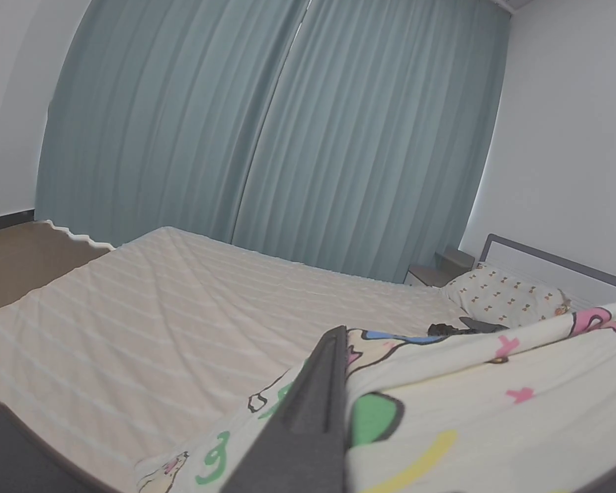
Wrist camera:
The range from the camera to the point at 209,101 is 1.38 meters.
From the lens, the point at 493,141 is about 1.55 meters away.
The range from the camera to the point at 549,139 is 1.05 meters.
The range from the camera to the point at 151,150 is 1.45 meters.
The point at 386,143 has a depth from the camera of 1.53 meters.
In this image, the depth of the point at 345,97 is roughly 1.43 meters.
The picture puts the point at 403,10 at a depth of 1.25 meters.
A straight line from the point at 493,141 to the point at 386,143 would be 0.93 meters long.
